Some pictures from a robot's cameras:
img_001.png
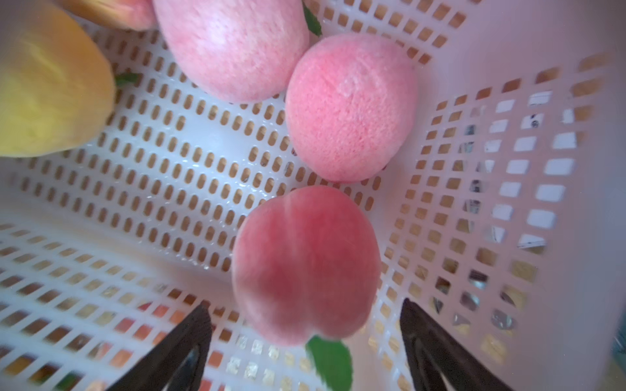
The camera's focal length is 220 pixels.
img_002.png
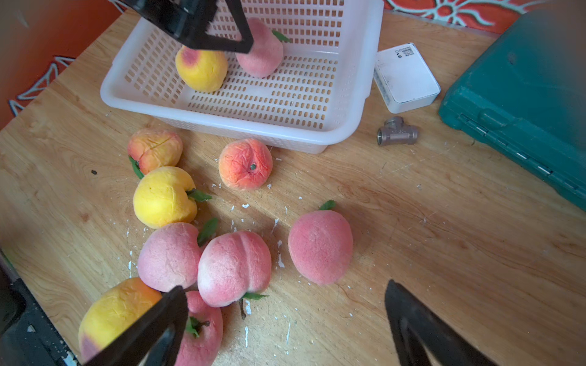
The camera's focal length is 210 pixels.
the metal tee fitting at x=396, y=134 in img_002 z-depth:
286mm
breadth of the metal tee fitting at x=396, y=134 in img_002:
36mm
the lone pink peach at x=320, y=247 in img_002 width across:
70mm
